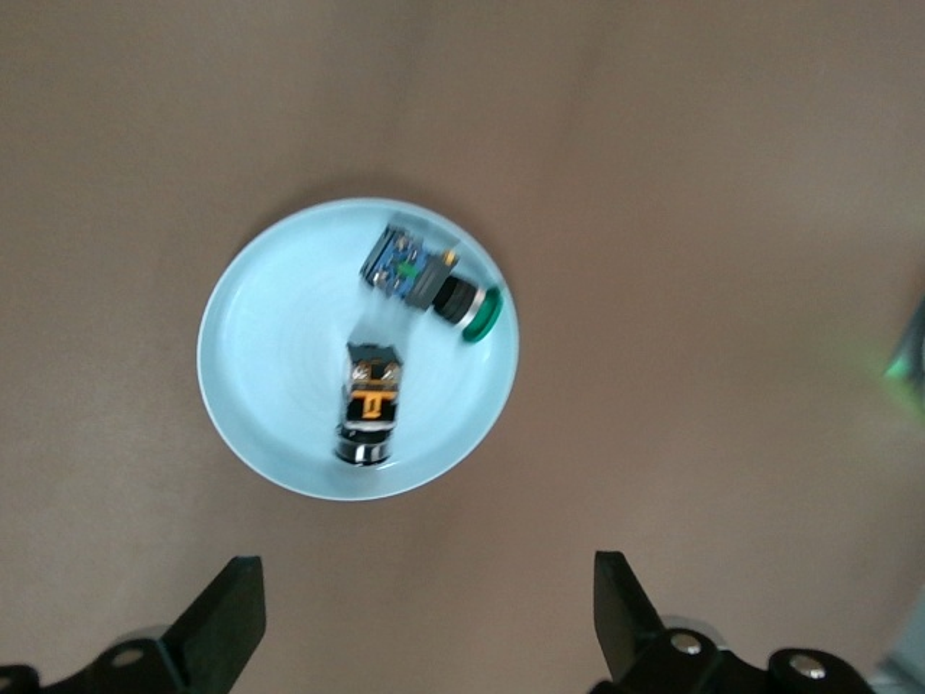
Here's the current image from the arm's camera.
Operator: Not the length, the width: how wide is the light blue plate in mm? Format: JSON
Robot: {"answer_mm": 183}
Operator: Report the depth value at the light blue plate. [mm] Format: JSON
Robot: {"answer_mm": 317}
